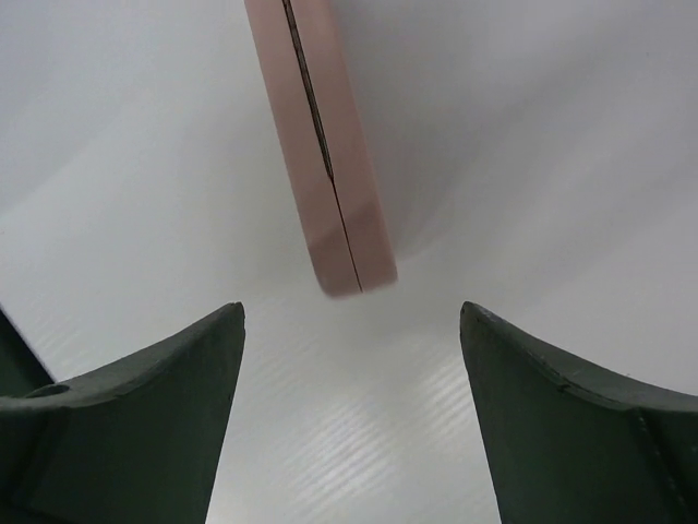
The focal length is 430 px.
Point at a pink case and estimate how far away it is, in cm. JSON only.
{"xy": [297, 32], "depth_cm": 15.1}
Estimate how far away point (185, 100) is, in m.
0.23
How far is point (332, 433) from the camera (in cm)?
22.7
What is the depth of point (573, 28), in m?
0.20
